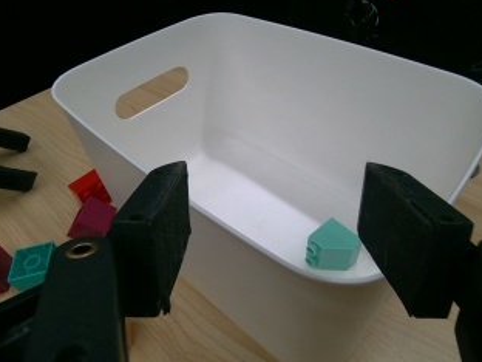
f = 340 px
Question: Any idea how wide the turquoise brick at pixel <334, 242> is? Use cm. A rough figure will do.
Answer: Approximately 4 centimetres.

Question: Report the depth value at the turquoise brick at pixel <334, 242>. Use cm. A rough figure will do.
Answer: Approximately 26 centimetres.

